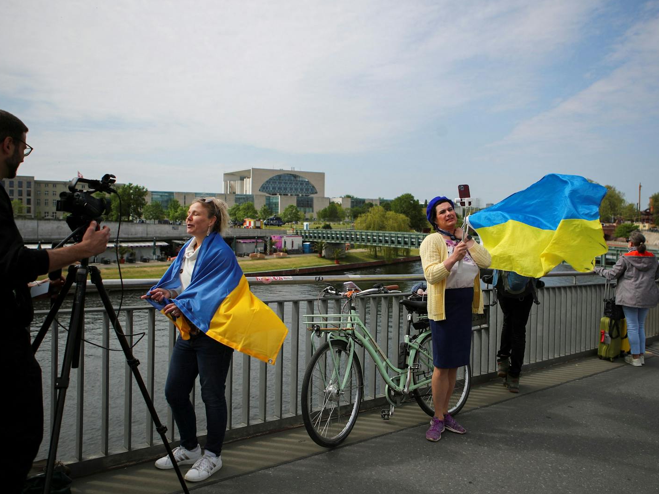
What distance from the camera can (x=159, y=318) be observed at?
16.2 ft

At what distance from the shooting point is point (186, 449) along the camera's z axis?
11.2 ft

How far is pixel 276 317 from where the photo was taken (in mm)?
3192

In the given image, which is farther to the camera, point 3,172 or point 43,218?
point 43,218

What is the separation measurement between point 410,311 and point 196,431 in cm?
191

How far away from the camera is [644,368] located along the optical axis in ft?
20.5

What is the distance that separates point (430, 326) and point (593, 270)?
3060 millimetres

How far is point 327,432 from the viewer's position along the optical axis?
3.75 metres

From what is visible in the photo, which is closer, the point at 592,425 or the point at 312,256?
the point at 592,425

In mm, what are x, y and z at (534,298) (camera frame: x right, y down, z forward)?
(2058, 516, 5312)

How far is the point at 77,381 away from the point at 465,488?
244 centimetres

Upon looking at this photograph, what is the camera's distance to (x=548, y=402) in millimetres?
4880

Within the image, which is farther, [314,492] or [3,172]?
[314,492]

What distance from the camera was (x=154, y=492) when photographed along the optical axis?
304cm

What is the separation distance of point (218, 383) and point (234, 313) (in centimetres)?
51

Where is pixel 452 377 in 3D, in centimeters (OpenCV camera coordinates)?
(94, 100, 406)

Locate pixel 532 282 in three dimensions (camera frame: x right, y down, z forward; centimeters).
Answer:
(200, 35, 521)

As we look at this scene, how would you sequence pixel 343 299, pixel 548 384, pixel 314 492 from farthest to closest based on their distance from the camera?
pixel 548 384, pixel 343 299, pixel 314 492

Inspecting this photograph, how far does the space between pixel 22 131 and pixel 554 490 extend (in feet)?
11.4

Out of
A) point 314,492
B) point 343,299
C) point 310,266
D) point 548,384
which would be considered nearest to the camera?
point 314,492

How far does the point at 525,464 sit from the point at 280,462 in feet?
5.39

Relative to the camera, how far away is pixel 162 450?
352 cm

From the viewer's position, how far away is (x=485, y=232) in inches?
195
